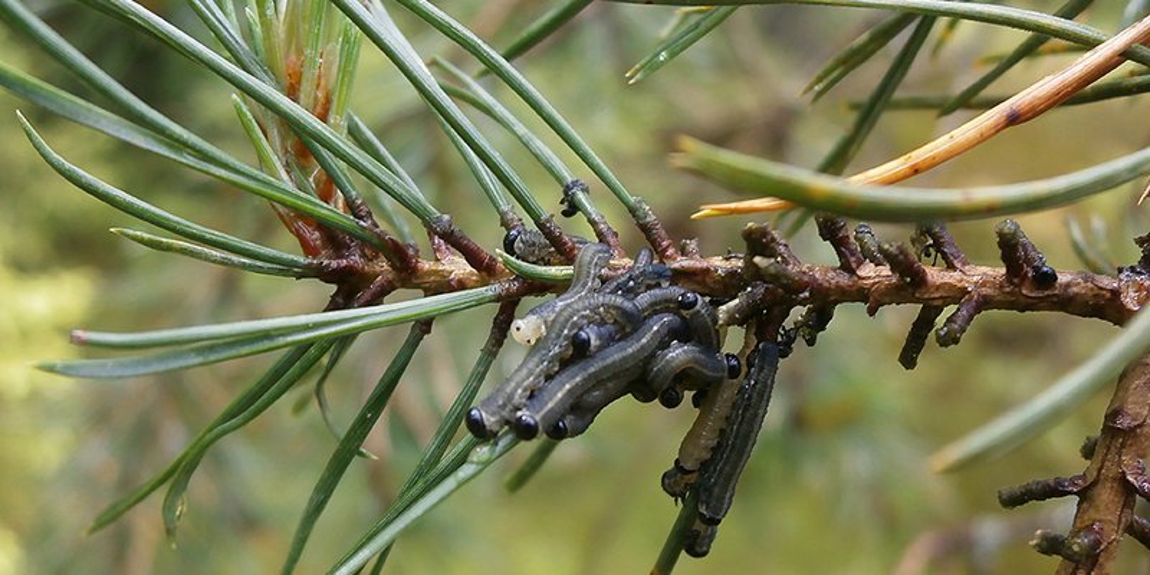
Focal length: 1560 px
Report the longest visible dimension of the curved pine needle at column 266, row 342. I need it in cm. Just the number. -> 4.4
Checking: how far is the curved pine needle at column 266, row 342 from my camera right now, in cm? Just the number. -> 15.2
